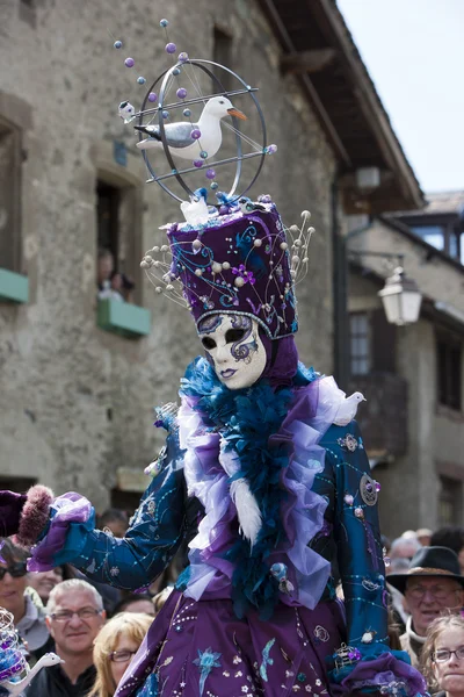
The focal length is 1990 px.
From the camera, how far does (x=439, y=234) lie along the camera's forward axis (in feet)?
143

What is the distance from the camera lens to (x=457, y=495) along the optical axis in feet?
124

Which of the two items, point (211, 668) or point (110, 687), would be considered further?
point (110, 687)

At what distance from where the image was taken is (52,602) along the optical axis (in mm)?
9447

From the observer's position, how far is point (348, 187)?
26200 millimetres

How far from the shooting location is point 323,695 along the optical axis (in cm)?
595

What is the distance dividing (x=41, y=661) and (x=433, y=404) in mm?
30466

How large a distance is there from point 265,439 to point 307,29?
693 inches

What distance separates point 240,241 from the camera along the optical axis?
21.0ft

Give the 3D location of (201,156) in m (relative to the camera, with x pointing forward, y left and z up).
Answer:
(6.53, 0.10, 0.63)

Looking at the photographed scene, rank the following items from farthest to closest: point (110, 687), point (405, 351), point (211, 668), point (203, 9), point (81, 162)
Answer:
1. point (405, 351)
2. point (203, 9)
3. point (81, 162)
4. point (110, 687)
5. point (211, 668)

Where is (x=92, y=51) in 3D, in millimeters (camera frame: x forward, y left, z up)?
(18204, 1281, 2716)

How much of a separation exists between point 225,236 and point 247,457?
0.73 meters

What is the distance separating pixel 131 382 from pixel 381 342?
57.4 ft

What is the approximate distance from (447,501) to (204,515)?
31.3 meters

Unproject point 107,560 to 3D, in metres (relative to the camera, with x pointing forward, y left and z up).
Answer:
(6.23, 0.39, -0.66)

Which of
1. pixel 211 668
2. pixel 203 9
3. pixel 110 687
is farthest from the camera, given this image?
pixel 203 9

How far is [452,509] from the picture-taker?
37.6 m

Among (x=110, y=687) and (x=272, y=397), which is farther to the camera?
(x=110, y=687)

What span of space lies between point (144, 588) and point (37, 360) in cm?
1032

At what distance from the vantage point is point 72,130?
17.7 m

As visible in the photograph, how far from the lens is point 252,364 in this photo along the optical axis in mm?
6378

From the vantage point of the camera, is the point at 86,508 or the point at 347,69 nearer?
the point at 86,508
